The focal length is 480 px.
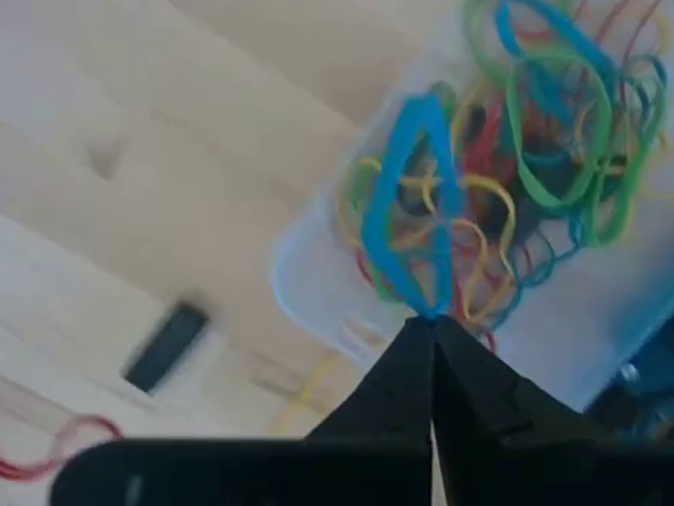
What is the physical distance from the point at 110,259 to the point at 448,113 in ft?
0.653

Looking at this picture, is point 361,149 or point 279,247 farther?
point 279,247

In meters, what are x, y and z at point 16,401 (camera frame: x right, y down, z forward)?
(-0.196, 0.091, 0.310)

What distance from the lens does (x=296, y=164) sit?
252 mm

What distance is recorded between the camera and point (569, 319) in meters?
0.261

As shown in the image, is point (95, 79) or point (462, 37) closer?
point (462, 37)

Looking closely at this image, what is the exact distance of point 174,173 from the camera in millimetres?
259

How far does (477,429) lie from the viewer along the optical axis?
2.63 inches

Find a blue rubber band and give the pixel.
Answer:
(410, 198)

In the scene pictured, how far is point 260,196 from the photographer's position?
10.17 inches

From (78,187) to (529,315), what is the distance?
0.256 m

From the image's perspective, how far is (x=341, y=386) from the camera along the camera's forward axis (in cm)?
28.9

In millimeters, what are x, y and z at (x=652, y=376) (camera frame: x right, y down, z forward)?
(170, 67, 241)

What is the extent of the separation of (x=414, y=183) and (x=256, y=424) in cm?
17.9

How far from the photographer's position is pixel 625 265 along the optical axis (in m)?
0.251

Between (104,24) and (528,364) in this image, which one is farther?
(528,364)

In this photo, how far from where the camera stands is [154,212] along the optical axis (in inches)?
10.47

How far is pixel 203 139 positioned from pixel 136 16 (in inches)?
2.51
